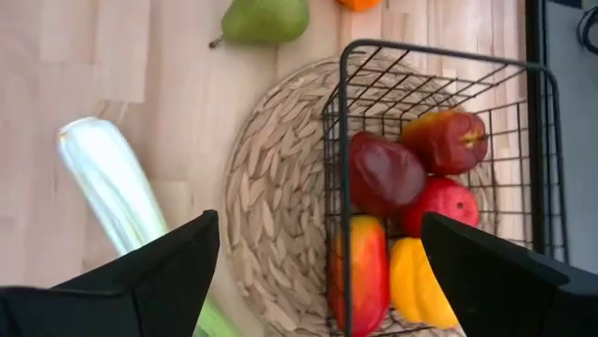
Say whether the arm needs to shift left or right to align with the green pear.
left
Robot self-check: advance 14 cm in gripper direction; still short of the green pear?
yes
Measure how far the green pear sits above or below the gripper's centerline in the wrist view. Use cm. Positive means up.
+8.7
